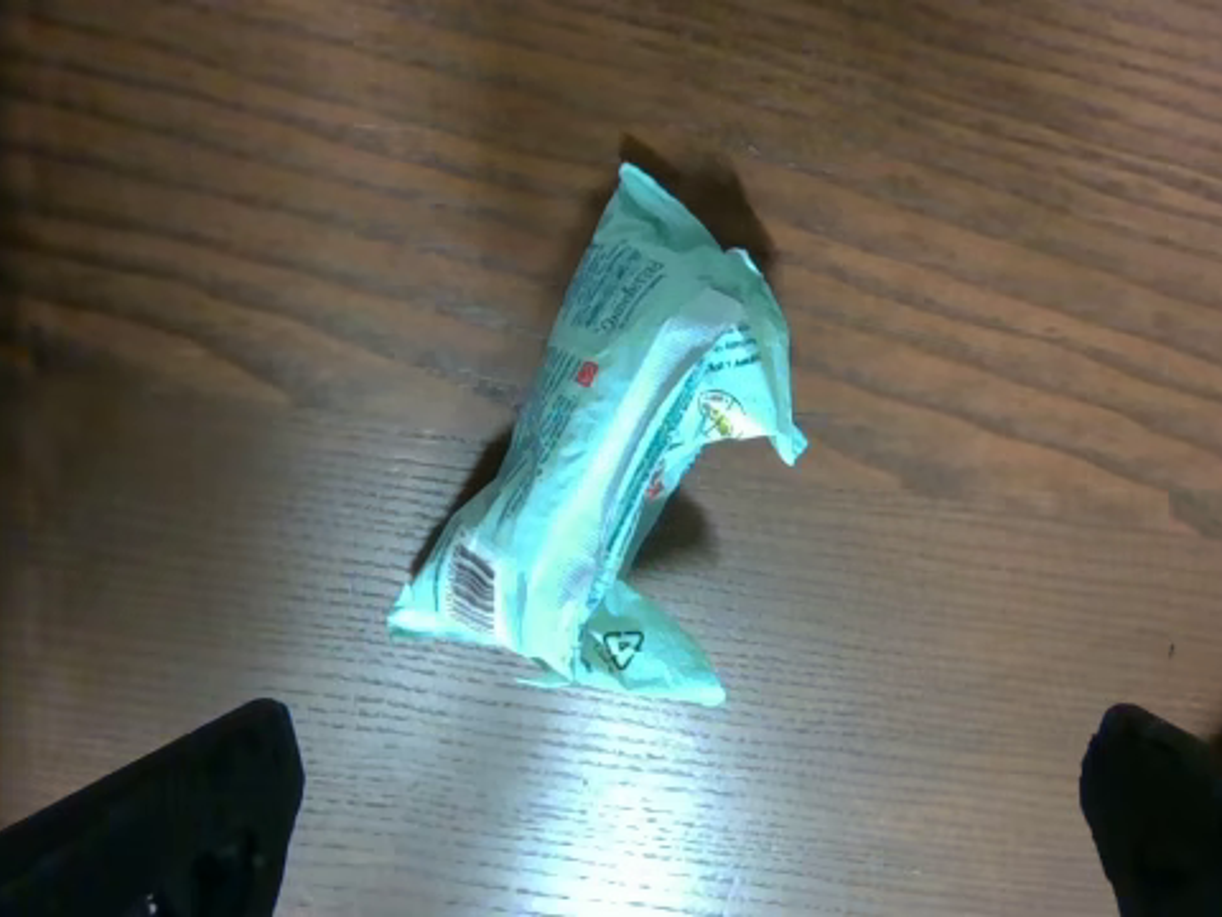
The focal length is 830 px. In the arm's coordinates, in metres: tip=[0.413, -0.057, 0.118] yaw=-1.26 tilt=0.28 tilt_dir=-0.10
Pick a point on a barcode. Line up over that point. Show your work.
Barcode: at (472, 571)
Going straight down, the gripper lands at: (637, 545)
Offset right in the picture: about -0.035 m
Offset up in the picture: about -0.008 m
Picture right, in the arm's axes = (cos(yaw), sin(yaw)) = (cos(-1.26), sin(-1.26)) = (0.306, -0.952)
Picture up, in the arm's axes = (-sin(yaw), cos(yaw)) = (0.952, 0.306)
Move = offset right * picture right + offset up * picture up = -0.035 * (0.306, -0.952) + (-0.008) * (0.952, 0.306) = (-0.018, 0.031) m
Target = tip + move = (0.413, -0.057) + (-0.018, 0.031) = (0.395, -0.026) m
Distance to move = sqrt((-0.018)^2 + 0.031^2) = 0.036 m
Already lined up (within 0.02 m)? 0.036 >= 0.02, so no
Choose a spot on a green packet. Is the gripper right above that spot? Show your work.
Green packet: at (660, 383)
Going straight down, the gripper lands at: (637, 545)
Offset right in the picture: about 0.005 m
Offset up in the picture: about 0.034 m
Picture right, in the arm's axes = (cos(yaw), sin(yaw)) = (cos(-1.26), sin(-1.26)) = (0.306, -0.952)
Picture up, in the arm's axes = (-sin(yaw), cos(yaw)) = (0.952, 0.306)
Move = offset right * picture right + offset up * picture up = 0.005 * (0.306, -0.952) + 0.034 * (0.952, 0.306) = (0.034, 0.006) m
Target = tip + move = (0.413, -0.057) + (0.034, 0.006) = (0.447, -0.051) m
Distance to move = sqrt(0.034^2 + 0.006^2) = 0.035 m
Lined up (within 0.02 m)? 0.035 >= 0.02, so no
